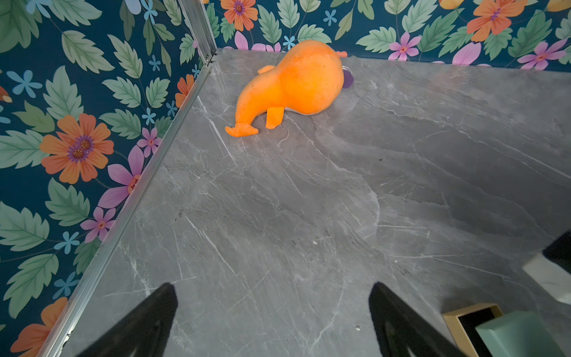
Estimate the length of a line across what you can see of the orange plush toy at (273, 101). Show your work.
Physical size ~ 22.5 cm
Edge pixels: (227, 132), (339, 58)
Size in the image = sqrt((339 - 227)**2 + (132 - 58)**2) = 134 px
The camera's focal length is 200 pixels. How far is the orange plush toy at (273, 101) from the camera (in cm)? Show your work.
Distance = focal length * physical size / size in the image = 200 * 22.5 / 134 = 33.6 cm
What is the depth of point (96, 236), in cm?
35.1
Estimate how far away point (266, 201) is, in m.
0.321
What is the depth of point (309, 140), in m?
0.364
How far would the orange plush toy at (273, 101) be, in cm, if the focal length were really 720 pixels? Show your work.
Distance = focal length * physical size / size in the image = 720 * 22.5 / 134 = 120.9 cm
